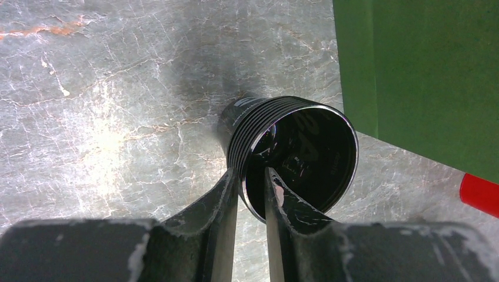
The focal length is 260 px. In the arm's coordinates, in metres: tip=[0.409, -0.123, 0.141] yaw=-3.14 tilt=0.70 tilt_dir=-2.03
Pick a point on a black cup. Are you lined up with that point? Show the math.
Black cup: pixel (286, 133)
Going straight down, the gripper lands at: (208, 129)
Offset right in the image ≈ 0.060 m
Offset up in the image ≈ 0.004 m
Image right, in the arm's axes = (cos(yaw), sin(yaw)) = (cos(-3.14), sin(-3.14)) = (-1.000, -0.002)
Image up, in the arm's axes = (-sin(yaw), cos(yaw)) = (0.002, -1.000)
Move = offset right × image right + offset up × image up = 0.060 × (-1.000, -0.002) + 0.004 × (0.002, -1.000) = (-0.060, -0.004) m
Target = tip + move = (0.409, -0.123) + (-0.060, -0.004) = (0.349, -0.127) m
Length of the move = √((-0.060)² + (-0.004)²) = 0.060 m
Lined up (within 0.02 m)? 0.060 ≥ 0.02, so no
